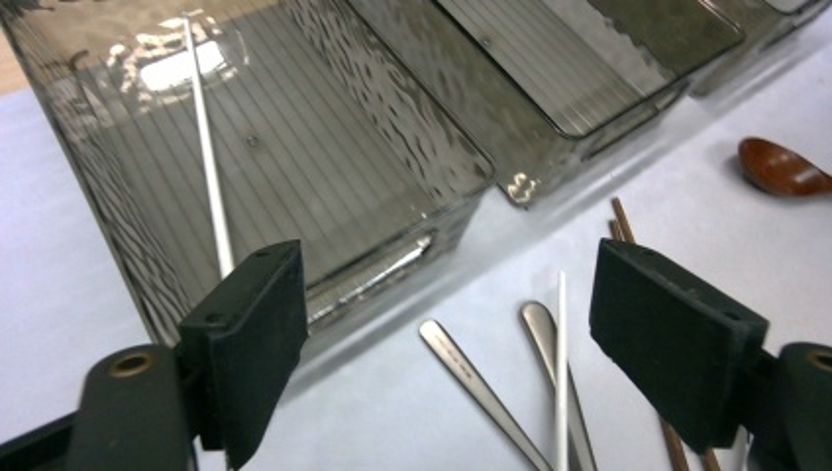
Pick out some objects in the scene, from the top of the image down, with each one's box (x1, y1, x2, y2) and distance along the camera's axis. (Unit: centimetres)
transparent gray plastic bin: [0, 0, 493, 343]; 27.8 cm
transparent gray plastic bin: [351, 0, 742, 206]; 31.8 cm
white plastic straw: [182, 14, 234, 279]; 24.0 cm
brown wooden spoon: [738, 137, 832, 196]; 28.9 cm
white plastic straw: [555, 271, 569, 471]; 24.5 cm
metal cutlery handle: [520, 302, 597, 471]; 24.2 cm
metal cutlery handle: [420, 320, 551, 471]; 23.5 cm

